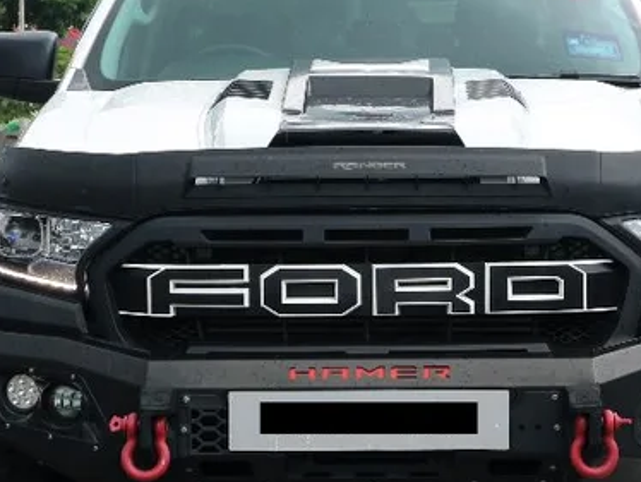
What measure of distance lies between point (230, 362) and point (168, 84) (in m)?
1.35

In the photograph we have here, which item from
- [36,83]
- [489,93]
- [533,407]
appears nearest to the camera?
[533,407]

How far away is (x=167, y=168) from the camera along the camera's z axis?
12.6 feet

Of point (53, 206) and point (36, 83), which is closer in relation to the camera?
point (53, 206)

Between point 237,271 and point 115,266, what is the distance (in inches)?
10.0

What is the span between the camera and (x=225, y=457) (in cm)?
372

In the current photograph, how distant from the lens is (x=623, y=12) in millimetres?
5302

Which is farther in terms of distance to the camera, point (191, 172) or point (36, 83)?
point (36, 83)

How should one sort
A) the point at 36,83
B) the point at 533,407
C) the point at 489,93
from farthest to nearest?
the point at 36,83, the point at 489,93, the point at 533,407

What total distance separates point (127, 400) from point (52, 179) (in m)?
0.53

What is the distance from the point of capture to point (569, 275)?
375 centimetres

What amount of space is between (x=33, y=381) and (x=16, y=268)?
0.81 feet

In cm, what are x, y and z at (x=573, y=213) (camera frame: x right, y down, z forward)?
(51, -6, 377)

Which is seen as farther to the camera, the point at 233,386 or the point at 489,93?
the point at 489,93

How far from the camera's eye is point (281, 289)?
376 cm

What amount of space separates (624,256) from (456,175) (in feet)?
1.25

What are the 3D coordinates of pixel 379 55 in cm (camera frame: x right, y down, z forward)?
(16, -51, 508)

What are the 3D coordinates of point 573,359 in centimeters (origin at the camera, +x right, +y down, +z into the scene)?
(51, 24, 372)

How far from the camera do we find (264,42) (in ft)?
17.1

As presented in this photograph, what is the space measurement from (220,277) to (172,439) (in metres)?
0.34

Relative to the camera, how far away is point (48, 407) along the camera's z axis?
3889 mm

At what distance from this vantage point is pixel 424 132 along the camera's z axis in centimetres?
389

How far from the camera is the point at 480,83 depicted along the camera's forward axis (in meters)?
4.56
